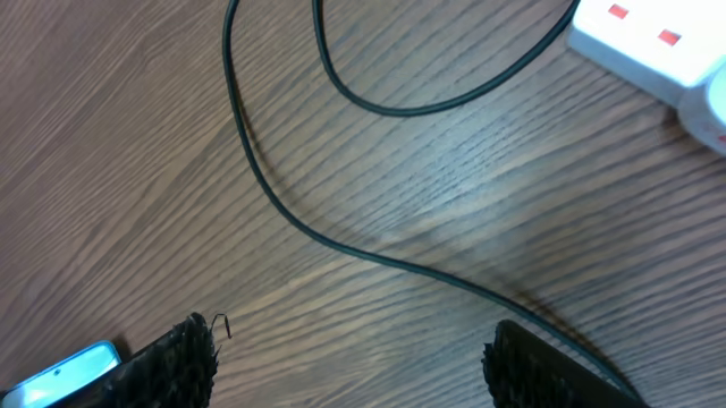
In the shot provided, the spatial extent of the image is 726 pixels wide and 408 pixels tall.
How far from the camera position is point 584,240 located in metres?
0.184

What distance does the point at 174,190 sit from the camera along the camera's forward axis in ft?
0.911

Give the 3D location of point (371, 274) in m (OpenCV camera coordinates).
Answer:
(0.007, 0.044, 0.224)

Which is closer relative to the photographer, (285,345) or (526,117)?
(526,117)

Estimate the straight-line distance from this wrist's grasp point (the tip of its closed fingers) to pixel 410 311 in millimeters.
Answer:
128

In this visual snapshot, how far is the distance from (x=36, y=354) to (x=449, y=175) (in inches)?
16.00

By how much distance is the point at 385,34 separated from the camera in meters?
0.219

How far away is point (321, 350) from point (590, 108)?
0.207 m

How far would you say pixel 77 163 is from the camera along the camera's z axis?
317 millimetres

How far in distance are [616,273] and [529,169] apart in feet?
0.215

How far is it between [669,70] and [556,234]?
0.085 m

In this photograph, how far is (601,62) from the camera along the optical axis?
17.6 centimetres

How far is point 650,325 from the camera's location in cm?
17.5

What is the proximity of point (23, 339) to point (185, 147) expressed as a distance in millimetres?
265

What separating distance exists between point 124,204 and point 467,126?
0.891 ft

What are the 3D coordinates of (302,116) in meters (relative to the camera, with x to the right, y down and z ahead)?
(-0.037, -0.056, 0.239)

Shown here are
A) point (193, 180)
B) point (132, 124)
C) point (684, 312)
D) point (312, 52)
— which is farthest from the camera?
point (132, 124)

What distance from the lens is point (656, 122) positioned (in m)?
0.173

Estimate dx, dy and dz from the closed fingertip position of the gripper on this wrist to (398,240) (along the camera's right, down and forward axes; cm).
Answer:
(2.3, -1.2, 12.3)

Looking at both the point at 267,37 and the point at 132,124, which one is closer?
the point at 267,37

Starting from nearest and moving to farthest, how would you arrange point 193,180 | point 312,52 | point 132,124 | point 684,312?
point 684,312 < point 312,52 < point 193,180 < point 132,124

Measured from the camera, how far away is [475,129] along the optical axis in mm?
201

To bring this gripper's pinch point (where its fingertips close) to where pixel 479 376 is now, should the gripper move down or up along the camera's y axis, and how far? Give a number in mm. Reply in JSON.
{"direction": "down", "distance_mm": 62}

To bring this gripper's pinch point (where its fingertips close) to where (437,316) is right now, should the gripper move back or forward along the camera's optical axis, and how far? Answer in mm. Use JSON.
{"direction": "forward", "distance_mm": 116}

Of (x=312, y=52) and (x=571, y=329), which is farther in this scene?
(x=312, y=52)

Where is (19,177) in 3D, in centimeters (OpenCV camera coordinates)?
(-32.2, -2.4, 34.5)

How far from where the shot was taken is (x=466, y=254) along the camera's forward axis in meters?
0.204
